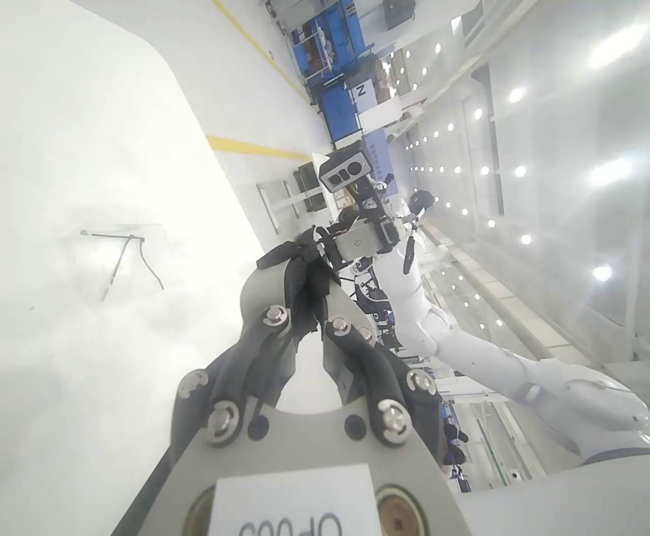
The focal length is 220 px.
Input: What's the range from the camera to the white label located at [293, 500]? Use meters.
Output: 0.046 m
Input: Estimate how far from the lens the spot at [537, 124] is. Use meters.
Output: 3.847 m
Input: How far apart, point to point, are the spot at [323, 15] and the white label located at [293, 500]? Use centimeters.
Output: 600.6 cm
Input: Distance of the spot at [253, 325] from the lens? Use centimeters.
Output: 8.7 cm
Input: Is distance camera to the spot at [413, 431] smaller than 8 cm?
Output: yes
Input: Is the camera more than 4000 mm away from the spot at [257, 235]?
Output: no
